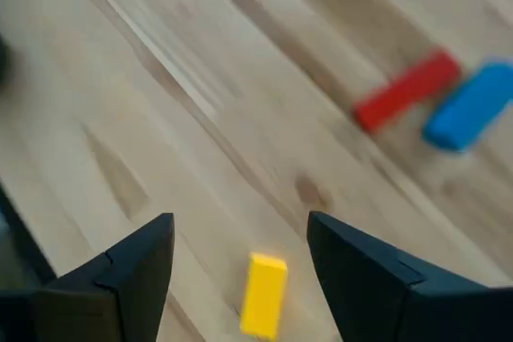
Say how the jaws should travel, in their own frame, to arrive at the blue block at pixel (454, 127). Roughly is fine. 16 centimetres to the right, 1 centimetre up, 11 centimetres forward
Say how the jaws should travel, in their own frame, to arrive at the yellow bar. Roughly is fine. 3 centimetres to the right, 12 centimetres down, 11 centimetres forward
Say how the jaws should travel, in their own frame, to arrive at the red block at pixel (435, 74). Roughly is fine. 16 centimetres to the right, 4 centimetres up, 14 centimetres forward
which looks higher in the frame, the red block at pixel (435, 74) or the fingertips the red block at pixel (435, 74)
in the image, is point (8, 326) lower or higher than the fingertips lower
